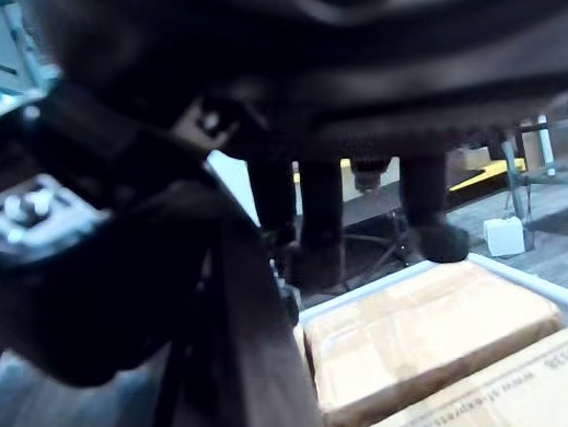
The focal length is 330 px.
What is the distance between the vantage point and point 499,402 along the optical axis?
0.700ft

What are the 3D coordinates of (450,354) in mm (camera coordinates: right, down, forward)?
(140, 118, 265)

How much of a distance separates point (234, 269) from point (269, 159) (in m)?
0.025

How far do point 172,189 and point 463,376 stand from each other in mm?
286

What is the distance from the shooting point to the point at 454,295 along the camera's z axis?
33.7 centimetres

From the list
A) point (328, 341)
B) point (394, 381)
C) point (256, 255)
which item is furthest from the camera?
point (328, 341)

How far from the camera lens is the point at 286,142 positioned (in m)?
0.065

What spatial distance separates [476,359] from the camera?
0.839ft

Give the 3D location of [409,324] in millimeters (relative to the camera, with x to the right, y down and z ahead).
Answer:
(126, 112, 320)

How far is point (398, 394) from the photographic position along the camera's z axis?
0.255 metres

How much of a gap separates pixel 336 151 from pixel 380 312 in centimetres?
32.8

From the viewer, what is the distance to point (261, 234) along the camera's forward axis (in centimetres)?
7.2

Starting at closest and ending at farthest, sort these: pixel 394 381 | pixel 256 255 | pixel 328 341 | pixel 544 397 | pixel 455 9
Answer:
pixel 455 9, pixel 256 255, pixel 544 397, pixel 394 381, pixel 328 341

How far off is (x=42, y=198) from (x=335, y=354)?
1.022 ft

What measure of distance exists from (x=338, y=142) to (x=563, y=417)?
0.813 ft

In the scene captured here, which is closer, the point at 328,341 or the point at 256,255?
the point at 256,255

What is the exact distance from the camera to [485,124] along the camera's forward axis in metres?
0.058

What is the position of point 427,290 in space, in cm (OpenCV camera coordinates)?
(16.4, 8.8, 36.4)

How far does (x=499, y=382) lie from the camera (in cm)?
22.7

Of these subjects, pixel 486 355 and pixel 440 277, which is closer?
pixel 486 355

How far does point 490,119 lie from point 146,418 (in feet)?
0.301

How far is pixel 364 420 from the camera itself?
253 mm

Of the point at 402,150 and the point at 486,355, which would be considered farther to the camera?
the point at 486,355
